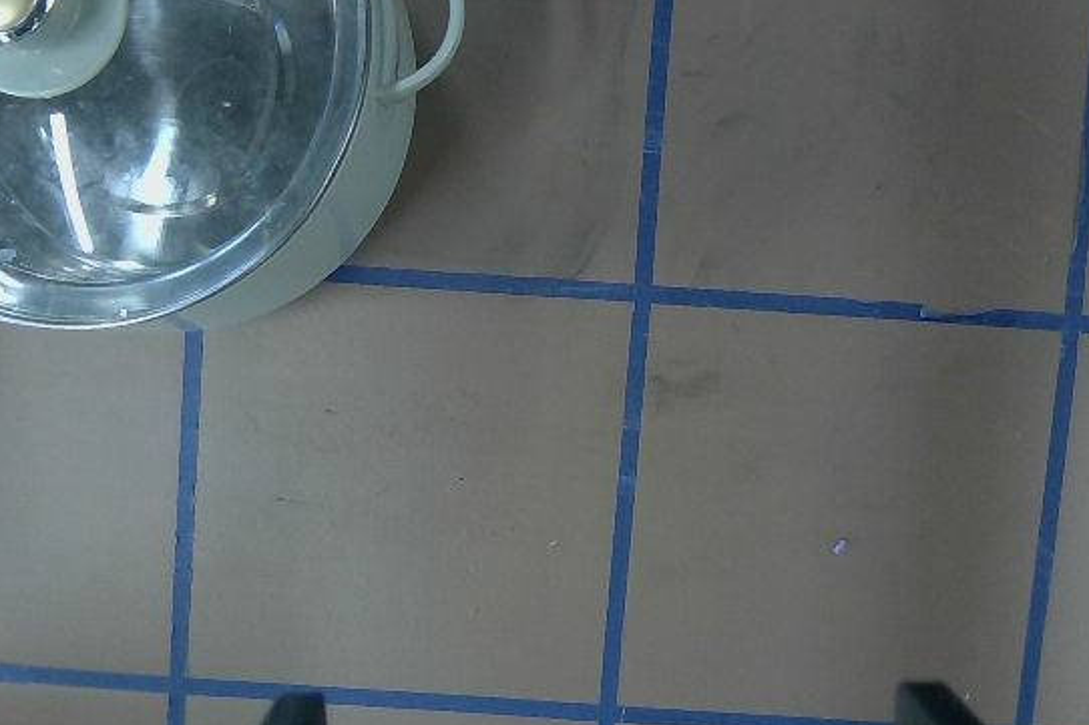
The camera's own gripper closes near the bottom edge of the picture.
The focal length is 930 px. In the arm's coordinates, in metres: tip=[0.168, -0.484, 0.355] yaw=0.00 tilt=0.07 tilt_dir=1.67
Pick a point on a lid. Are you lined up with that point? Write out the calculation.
Lid: pixel (193, 51)
Spot straight below the gripper: (563, 451)
Error right in the image ≈ -0.159 m
Error up in the image ≈ 0.189 m
Image right, in the arm's axes = (cos(yaw), sin(yaw)) = (cos(0.00), sin(0.00)) = (1.000, 0.000)
Image up, in the arm's axes = (-sin(yaw), cos(yaw)) = (0.000, 1.000)
Move = error right · image right + error up · image up = -0.159 · (1.000, 0.000) + 0.189 · (0.000, 1.000) = (-0.159, 0.189) m
Target = tip + move = (0.168, -0.484) + (-0.159, 0.189) = (0.009, -0.295) m
Distance to move = √((-0.159)² + 0.189²) = 0.247 m
Lined up (within 0.02 m)? 0.247 ≥ 0.02, so no
